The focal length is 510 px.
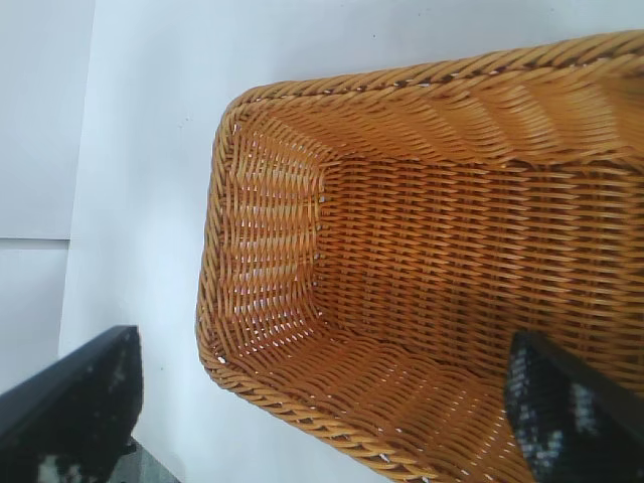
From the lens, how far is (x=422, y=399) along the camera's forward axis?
0.275m

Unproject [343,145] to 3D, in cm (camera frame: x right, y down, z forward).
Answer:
(1.2, -5.7, 34.6)

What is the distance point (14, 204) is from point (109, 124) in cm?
15.5

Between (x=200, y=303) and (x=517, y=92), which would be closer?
(x=517, y=92)

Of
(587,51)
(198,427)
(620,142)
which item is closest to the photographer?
(587,51)

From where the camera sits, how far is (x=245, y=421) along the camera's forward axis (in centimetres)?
42.0

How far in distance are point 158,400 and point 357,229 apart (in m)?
0.295

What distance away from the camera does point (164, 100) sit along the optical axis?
53.8 centimetres

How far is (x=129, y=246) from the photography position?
22.31 inches

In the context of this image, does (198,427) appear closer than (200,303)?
No

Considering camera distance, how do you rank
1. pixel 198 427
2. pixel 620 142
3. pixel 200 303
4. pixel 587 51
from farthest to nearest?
pixel 198 427
pixel 200 303
pixel 620 142
pixel 587 51

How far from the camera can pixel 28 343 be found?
0.666 m

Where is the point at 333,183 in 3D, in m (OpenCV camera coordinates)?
(0.006, -0.033, 0.366)

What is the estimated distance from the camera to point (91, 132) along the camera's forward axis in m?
0.649

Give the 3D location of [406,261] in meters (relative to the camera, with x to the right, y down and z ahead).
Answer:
(0.051, 0.020, 0.326)

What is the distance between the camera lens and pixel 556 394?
0.328 ft

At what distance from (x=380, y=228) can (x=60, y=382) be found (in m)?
0.264

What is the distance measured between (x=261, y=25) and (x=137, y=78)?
20.7 centimetres

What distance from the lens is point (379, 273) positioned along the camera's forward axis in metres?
0.337

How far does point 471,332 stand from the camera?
29.3 centimetres

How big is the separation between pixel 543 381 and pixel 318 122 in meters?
0.235

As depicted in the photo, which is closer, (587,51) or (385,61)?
(587,51)

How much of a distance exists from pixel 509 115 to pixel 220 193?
0.177 m
